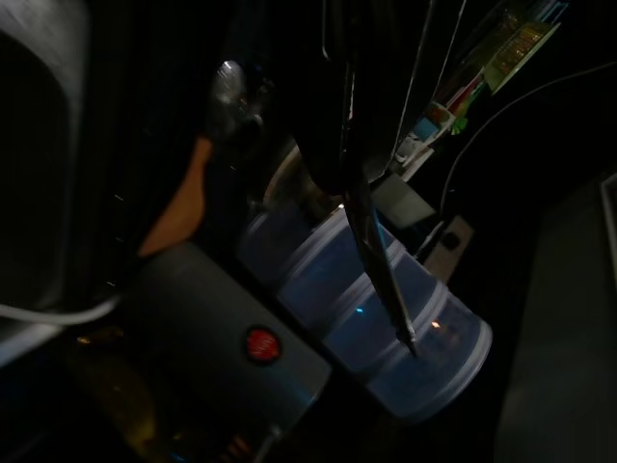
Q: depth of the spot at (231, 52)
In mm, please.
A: Roughly 266 mm from the viewpoint.
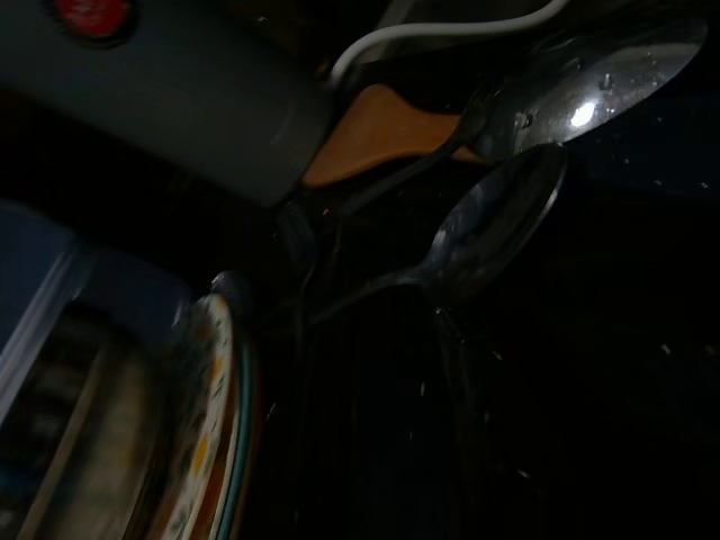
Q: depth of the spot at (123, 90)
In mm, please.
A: Roughly 276 mm from the viewpoint.
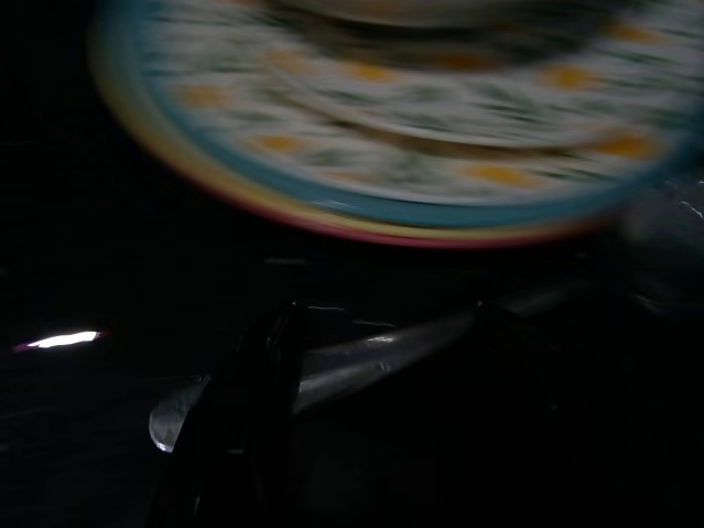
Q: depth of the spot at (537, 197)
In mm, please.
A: Roughly 125 mm from the viewpoint.
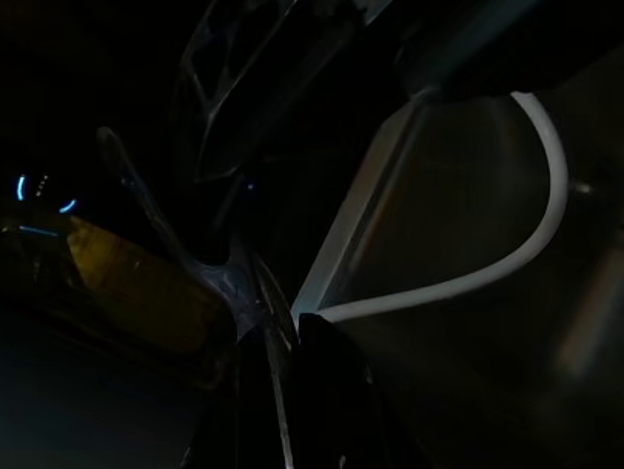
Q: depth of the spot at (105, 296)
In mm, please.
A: Roughly 463 mm from the viewpoint.
